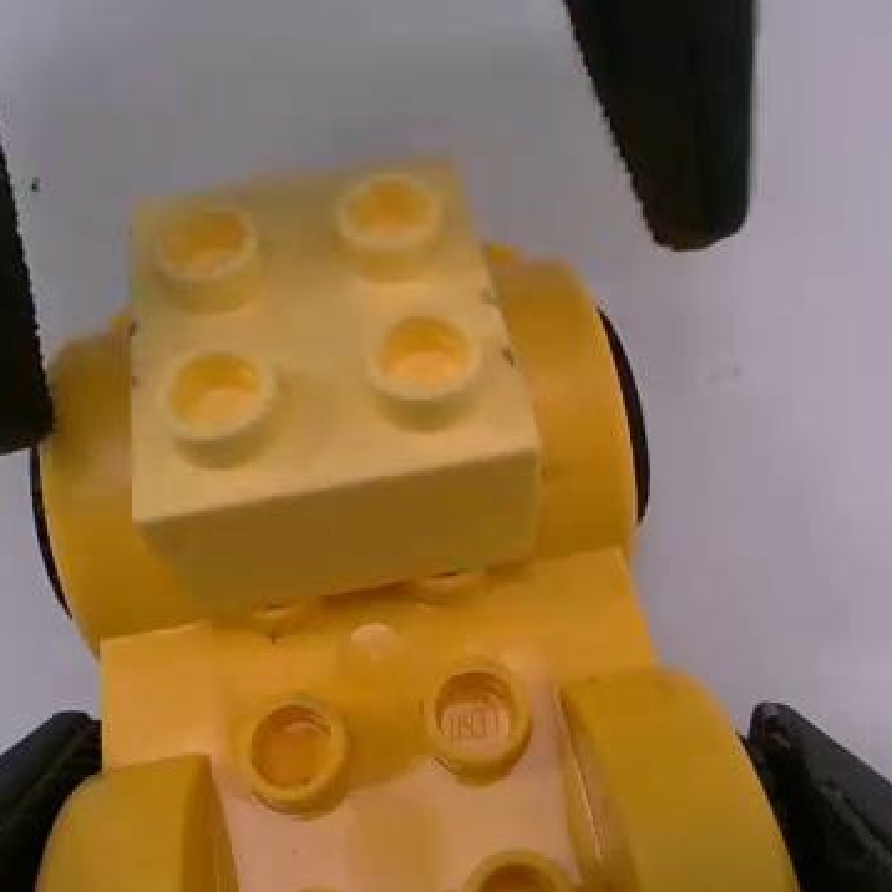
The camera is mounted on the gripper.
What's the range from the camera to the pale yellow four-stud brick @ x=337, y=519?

8.0 centimetres

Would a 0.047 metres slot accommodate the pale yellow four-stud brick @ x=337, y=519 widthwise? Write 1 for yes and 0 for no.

1

